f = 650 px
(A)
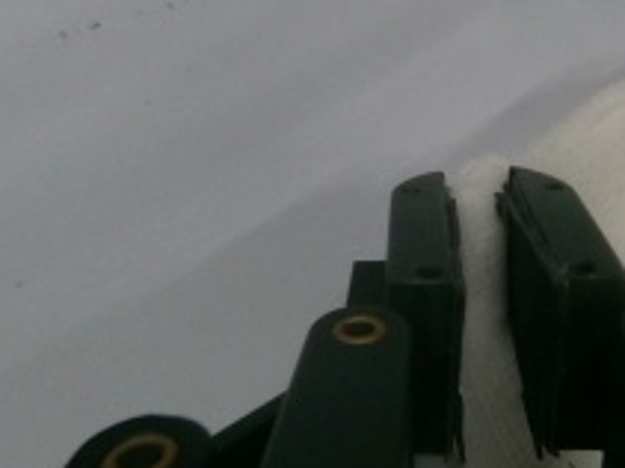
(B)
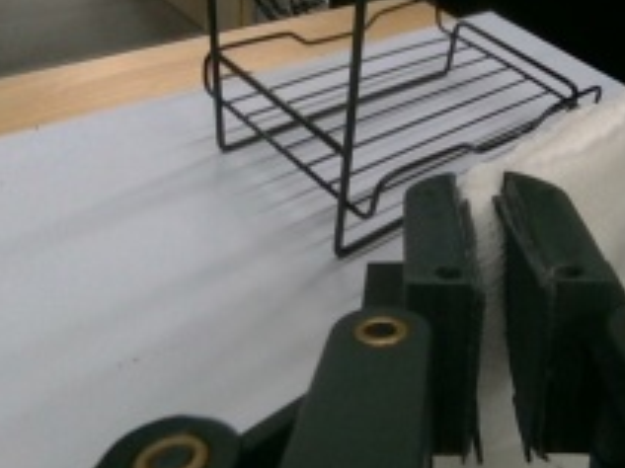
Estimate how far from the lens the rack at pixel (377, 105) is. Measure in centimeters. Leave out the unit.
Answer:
43.3
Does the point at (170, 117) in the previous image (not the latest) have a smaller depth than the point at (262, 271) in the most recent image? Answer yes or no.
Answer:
Yes.
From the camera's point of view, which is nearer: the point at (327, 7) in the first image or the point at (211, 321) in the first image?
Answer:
point at (211, 321) in the first image
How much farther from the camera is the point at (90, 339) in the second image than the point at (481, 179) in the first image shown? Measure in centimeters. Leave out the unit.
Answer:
18.5
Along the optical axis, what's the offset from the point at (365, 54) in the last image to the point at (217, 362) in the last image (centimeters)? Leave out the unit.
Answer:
-20.5
